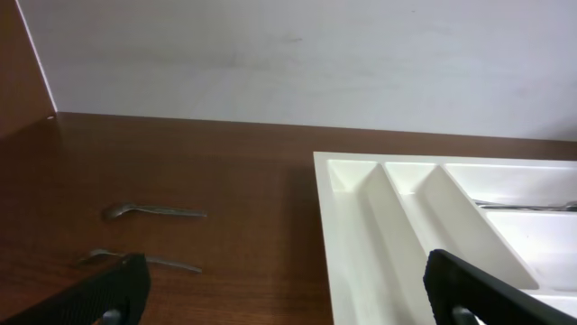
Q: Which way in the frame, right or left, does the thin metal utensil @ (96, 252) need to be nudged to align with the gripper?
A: Right
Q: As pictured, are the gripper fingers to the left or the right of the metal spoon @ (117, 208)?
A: Right
